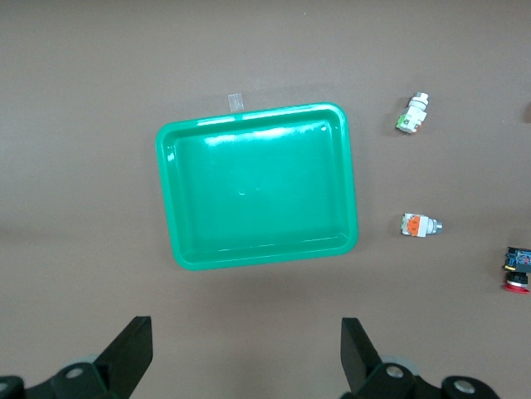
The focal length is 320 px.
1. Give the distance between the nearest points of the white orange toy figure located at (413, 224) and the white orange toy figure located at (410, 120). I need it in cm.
14.1
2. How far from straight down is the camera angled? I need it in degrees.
8
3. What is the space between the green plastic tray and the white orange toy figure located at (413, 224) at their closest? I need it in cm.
8.5
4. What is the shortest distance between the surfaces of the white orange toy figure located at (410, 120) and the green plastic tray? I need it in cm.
8.8
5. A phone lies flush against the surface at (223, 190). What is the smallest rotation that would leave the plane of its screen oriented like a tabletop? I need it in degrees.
1
